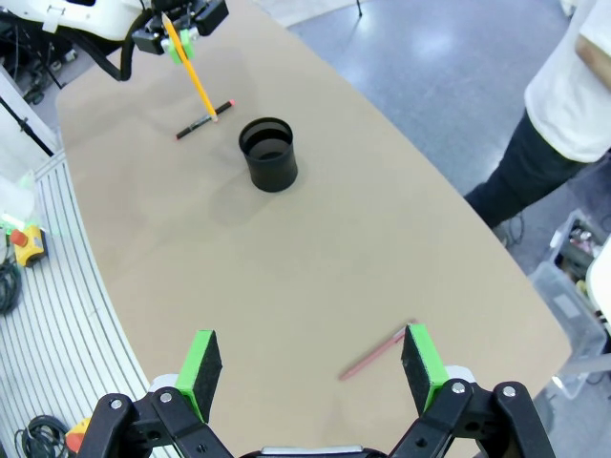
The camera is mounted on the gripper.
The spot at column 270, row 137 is 2.7 inches above the tabletop.
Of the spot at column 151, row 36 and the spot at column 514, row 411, the spot at column 151, row 36 is lower.
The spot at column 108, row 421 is 16.3 inches above the tabletop.
